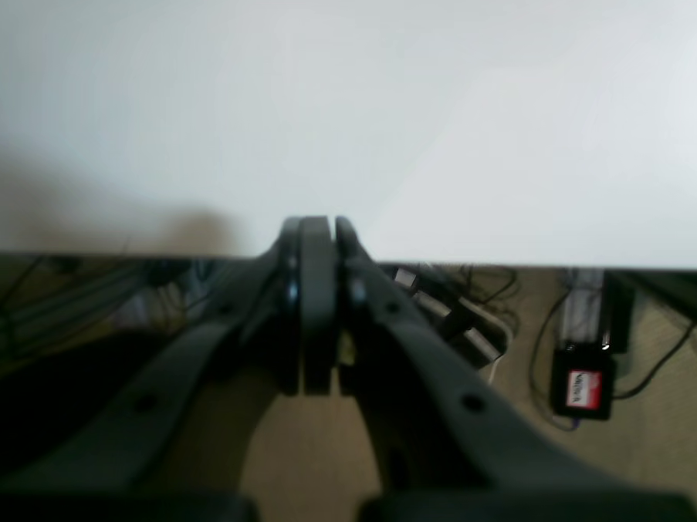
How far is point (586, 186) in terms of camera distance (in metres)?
0.16

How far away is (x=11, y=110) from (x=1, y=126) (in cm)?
1.2

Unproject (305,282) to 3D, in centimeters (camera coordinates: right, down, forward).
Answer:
(-1.0, 0.5, 9.4)

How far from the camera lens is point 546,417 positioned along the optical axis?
0.97 meters

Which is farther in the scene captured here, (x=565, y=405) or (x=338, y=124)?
(x=565, y=405)

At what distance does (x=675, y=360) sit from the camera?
35.04 inches

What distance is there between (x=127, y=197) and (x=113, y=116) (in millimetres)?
38

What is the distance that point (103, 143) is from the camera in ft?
0.64

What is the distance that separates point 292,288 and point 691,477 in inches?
47.48

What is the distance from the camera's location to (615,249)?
16.5 centimetres

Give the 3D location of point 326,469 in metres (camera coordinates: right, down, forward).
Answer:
(-0.054, 0.503, 0.998)

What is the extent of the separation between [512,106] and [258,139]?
10.1cm

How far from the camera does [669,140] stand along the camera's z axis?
0.508ft

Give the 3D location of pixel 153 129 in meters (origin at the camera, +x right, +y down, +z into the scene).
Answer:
(-0.091, -0.061, 0.188)

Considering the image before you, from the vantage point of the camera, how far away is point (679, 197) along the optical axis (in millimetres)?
158

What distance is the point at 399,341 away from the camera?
75 millimetres

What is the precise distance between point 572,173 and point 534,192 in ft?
0.05

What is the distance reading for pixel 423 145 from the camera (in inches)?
6.64

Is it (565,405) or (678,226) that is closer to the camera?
(678,226)

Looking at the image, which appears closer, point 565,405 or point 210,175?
point 210,175

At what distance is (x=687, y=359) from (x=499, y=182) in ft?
3.19
